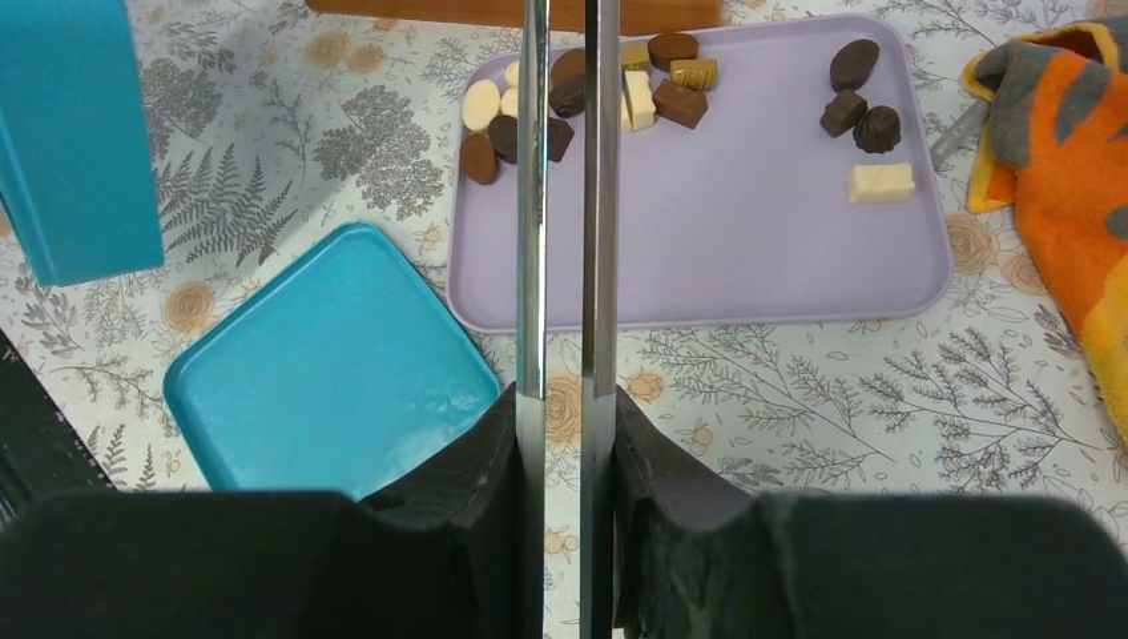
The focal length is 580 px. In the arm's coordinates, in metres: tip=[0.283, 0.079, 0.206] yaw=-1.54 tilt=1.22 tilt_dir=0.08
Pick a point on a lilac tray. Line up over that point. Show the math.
Lilac tray: at (749, 249)
Spot straight below the gripper: (566, 396)
Error right in the picture: about 0.084 m
Error up in the picture: about 0.134 m
Picture right, in the arm's axes = (cos(yaw), sin(yaw)) = (cos(-1.54), sin(-1.54)) = (0.031, -1.000)
Picture up, in the arm's axes = (-sin(yaw), cos(yaw)) = (1.000, 0.031)
Move = error right * picture right + error up * picture up = 0.084 * (0.031, -1.000) + 0.134 * (1.000, 0.031) = (0.137, -0.080) m
Goal = tip + move = (0.283, 0.079) + (0.137, -0.080) = (0.420, -0.001) m
Distance to move = sqrt(0.137^2 + (-0.080)^2) = 0.159 m
Lined up before moving (within 0.02 m)? 0.159 >= 0.02, so no
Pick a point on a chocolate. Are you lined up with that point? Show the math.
Chocolate: at (851, 65)
Spot straight below the gripper: (566, 396)
Error right in the picture: about 0.161 m
Error up in the picture: about 0.252 m
Picture right, in the arm's axes = (cos(yaw), sin(yaw)) = (cos(-1.54), sin(-1.54)) = (0.031, -1.000)
Picture up, in the arm's axes = (-sin(yaw), cos(yaw)) = (1.000, 0.031)
Move = error right * picture right + error up * picture up = 0.161 * (0.031, -1.000) + 0.252 * (1.000, 0.031) = (0.257, -0.153) m
Goal = tip + move = (0.283, 0.079) + (0.257, -0.153) = (0.540, -0.074) m
Distance to move = sqrt(0.257^2 + (-0.153)^2) = 0.299 m
Lined up (within 0.02 m)? 0.299 >= 0.02, so no
